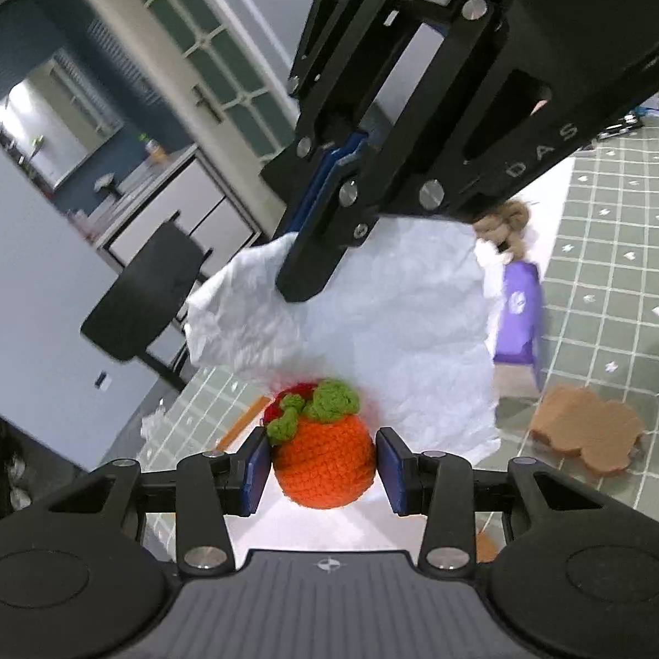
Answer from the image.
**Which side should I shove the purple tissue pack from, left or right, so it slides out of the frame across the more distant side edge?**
right

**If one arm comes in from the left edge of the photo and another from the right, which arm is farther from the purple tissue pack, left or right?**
left

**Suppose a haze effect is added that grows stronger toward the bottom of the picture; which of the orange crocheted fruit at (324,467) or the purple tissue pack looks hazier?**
the orange crocheted fruit

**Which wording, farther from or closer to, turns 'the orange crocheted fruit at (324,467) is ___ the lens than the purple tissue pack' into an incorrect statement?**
farther from

